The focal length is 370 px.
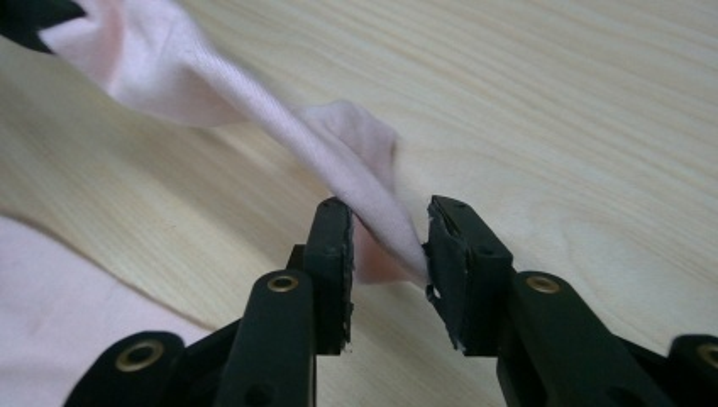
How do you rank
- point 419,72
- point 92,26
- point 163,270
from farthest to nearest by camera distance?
point 419,72 > point 163,270 > point 92,26

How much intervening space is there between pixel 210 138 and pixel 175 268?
61 mm

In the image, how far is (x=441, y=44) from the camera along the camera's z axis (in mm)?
179

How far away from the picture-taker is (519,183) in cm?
15.0

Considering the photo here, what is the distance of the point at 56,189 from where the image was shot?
167mm

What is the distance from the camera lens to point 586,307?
6.4cm

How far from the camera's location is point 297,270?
0.075m

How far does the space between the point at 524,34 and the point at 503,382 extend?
165mm

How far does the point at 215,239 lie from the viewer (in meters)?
0.152

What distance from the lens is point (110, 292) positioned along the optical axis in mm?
145

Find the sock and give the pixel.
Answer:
[339,148]

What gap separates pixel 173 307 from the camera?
0.468ft

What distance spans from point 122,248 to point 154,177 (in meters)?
0.034

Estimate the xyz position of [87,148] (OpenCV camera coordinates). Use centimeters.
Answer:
(-13.0, -2.6, 17.4)

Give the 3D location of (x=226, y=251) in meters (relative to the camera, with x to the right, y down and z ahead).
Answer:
(-0.054, 0.020, 0.149)

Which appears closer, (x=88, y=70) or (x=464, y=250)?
(x=464, y=250)

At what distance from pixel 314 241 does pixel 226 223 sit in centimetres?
8.7

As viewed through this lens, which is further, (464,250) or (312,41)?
(312,41)
